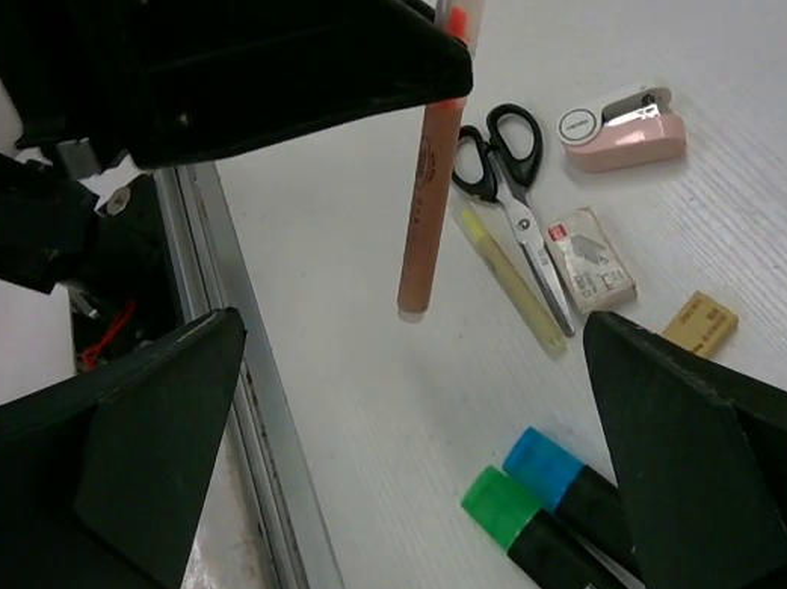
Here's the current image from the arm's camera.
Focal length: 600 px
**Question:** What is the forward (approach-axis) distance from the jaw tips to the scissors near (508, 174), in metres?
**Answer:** 0.191 m.

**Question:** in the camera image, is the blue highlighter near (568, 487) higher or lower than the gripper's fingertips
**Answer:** Lower.

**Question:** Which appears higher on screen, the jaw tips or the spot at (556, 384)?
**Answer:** The jaw tips.

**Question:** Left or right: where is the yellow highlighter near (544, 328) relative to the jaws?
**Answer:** Right.

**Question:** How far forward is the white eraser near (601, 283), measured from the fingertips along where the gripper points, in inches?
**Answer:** 4.0 in.

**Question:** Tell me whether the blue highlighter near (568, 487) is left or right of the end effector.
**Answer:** Right.

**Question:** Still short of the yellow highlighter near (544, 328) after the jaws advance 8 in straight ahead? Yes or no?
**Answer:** No.

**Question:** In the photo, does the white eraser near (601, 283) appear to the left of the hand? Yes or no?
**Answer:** No.

